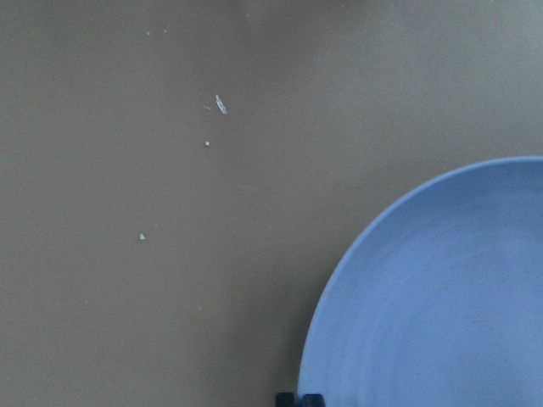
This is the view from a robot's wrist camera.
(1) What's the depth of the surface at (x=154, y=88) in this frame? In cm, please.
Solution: about 19.0cm
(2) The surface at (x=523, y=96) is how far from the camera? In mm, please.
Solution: about 232mm
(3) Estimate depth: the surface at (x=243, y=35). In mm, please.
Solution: about 205mm
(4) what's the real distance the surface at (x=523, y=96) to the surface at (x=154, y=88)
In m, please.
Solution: about 0.209m
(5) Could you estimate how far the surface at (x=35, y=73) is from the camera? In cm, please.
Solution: about 18.0cm
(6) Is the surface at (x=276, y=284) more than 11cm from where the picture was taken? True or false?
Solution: true
